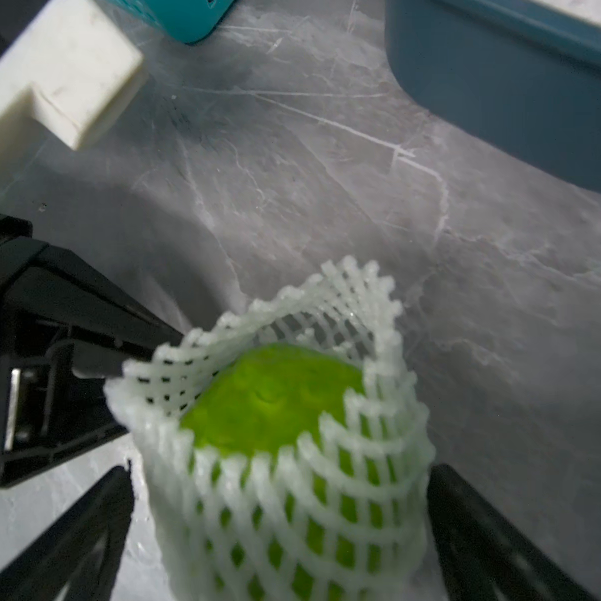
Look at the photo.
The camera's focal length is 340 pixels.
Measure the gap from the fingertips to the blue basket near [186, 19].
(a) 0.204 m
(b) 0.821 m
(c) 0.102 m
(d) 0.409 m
a
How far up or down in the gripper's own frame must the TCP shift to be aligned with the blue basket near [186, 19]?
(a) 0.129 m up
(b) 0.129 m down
a
